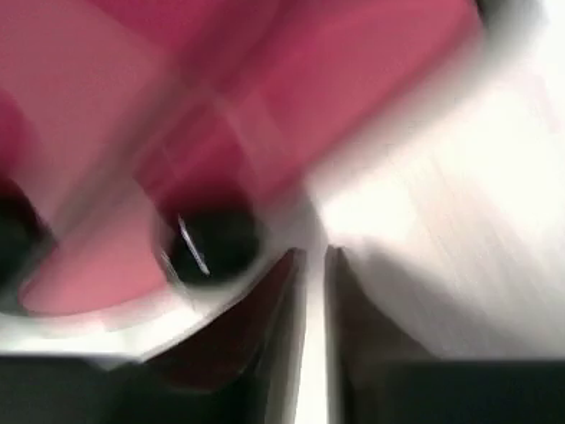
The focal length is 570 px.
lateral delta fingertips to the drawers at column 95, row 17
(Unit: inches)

left by 1 inch

